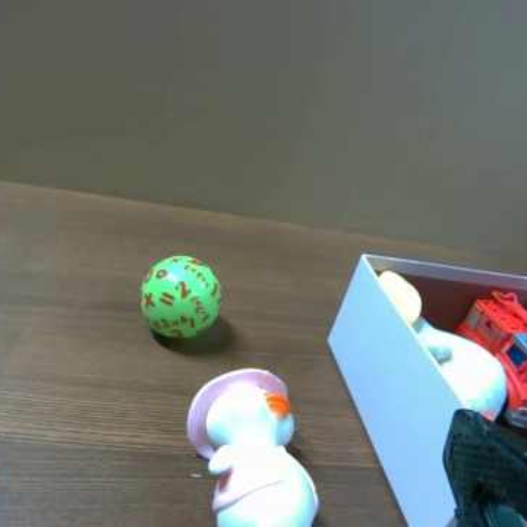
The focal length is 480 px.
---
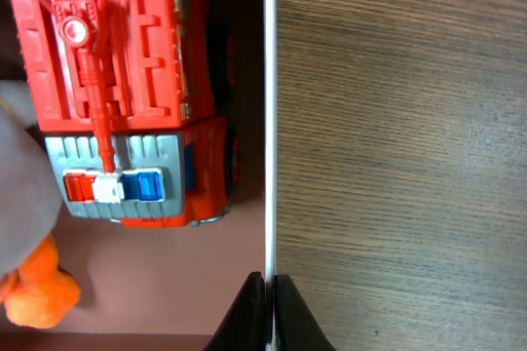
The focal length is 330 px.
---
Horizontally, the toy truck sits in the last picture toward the left.
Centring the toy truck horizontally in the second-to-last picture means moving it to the left.
